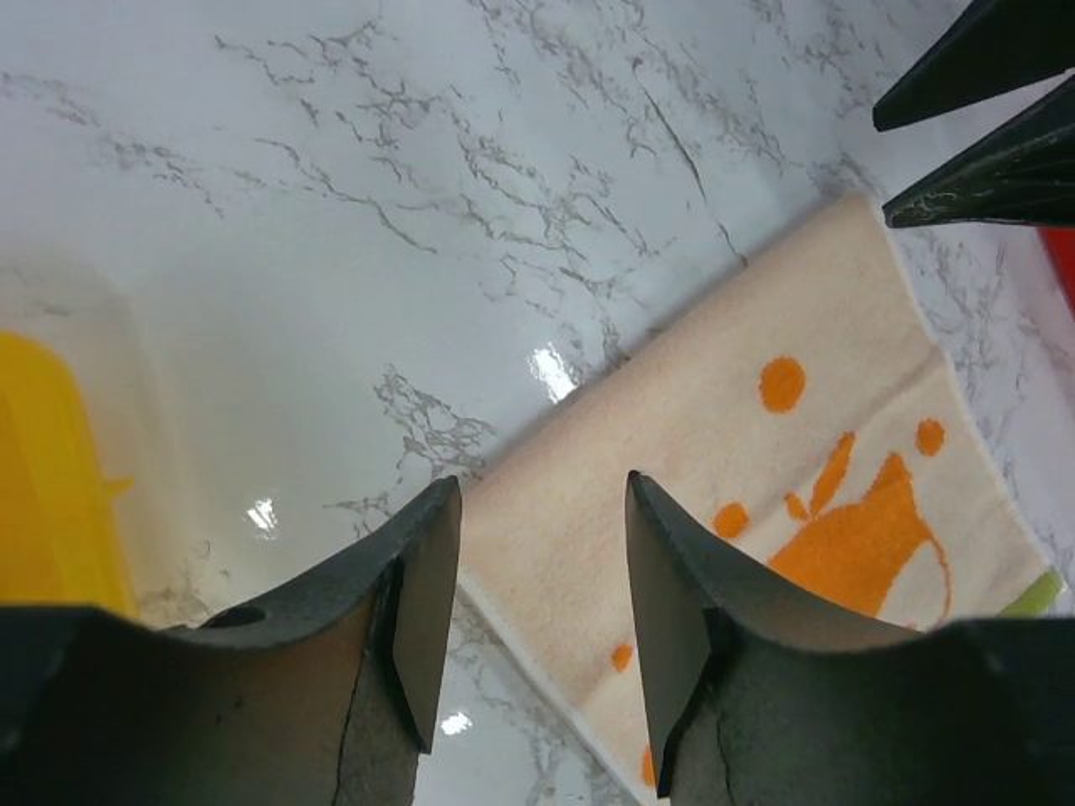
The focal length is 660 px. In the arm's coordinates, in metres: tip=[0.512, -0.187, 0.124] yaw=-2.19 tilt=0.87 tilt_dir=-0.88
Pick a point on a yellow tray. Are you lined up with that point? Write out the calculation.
Yellow tray: pixel (61, 554)
Where the gripper would land if lowered vertically: (459, 440)
Offset right in the picture ≈ -0.111 m
Offset up in the picture ≈ -0.019 m
Picture right, in the arm's axes = (cos(yaw), sin(yaw)) = (cos(-2.19), sin(-2.19)) = (-0.580, -0.814)
Picture up, in the arm's axes = (-sin(yaw), cos(yaw)) = (0.814, -0.580)
Move = offset right × picture right + offset up × picture up = -0.111 × (-0.580, -0.814) + (-0.019) × (0.814, -0.580) = (0.049, 0.101) m
Goal = tip + move = (0.512, -0.187) + (0.049, 0.101) = (0.561, -0.086) m
Length of the move = √(0.049² + 0.101²) = 0.112 m
Lined up (within 0.02 m)? 0.112 ≥ 0.02, so no
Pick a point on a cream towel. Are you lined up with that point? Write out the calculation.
Cream towel: pixel (797, 412)
Where the gripper would land if lowered vertically: (459, 440)
Offset right in the picture ≈ 0.157 m
Offset up in the picture ≈ 0.007 m
Picture right, in the arm's axes = (cos(yaw), sin(yaw)) = (cos(-2.19), sin(-2.19)) = (-0.580, -0.814)
Picture up, in the arm's axes = (-sin(yaw), cos(yaw)) = (0.814, -0.580)
Move = offset right × picture right + offset up × picture up = 0.157 × (-0.580, -0.814) + 0.007 × (0.814, -0.580) = (-0.085, -0.132) m
Goal = tip + move = (0.512, -0.187) + (-0.085, -0.132) = (0.427, -0.319) m
Length of the move = √((-0.085)² + (-0.132)²) = 0.157 m
Lined up (within 0.02 m)? 0.157 ≥ 0.02, so no
